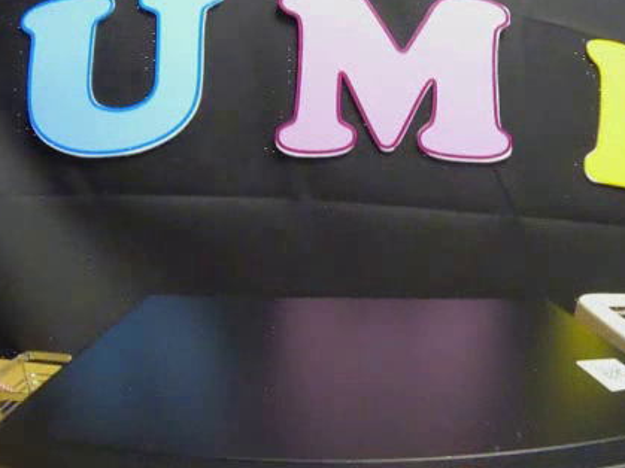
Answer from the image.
**Question:** I'd like the distance from the camera to the toaster oven at column 348, row 429. Give it in cm. Digits only.
**Answer:** 16.5

**Question:** For this image, determine the depth of the point at column 315, row 67. Give it in cm. Digits only.
**Answer:** 68.2

**Question:** Where along the depth axis is the point at column 169, row 203, counting from the camera? Give it in cm. Digits only.
**Answer:** 69.1

**Question:** The toaster oven at column 348, row 429 is how far from the point at column 163, row 260? Give it in cm. Digits only.
**Answer:** 58.6

**Question:** What depth would a depth sensor at the camera report for the point at column 27, row 219? Give it in cm. Digits only.
**Answer:** 67.3

**Question:** depth of the point at column 63, row 30
Give it in cm. Digits only.
**Answer:** 63.9

**Question:** Say which is nearer to the lens: the point at column 35, row 73 or the point at column 382, row 406.
**Answer:** point at column 382, row 406

